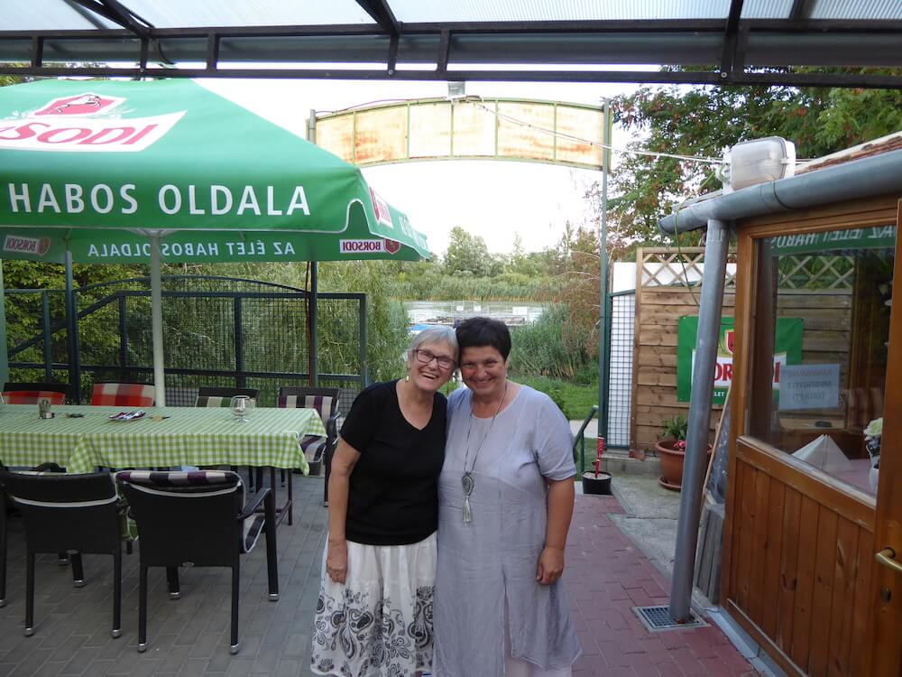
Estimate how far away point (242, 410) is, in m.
4.215
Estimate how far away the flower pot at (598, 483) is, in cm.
568.4
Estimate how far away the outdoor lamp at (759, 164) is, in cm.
277.1
